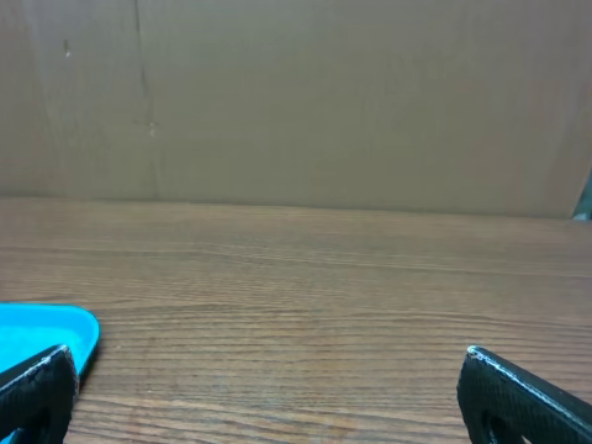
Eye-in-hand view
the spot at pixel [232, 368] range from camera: 325 mm
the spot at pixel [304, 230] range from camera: 558 mm
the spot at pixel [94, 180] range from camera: 606 mm
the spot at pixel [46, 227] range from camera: 523 mm
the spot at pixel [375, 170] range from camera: 607 mm
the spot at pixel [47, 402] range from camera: 80 mm
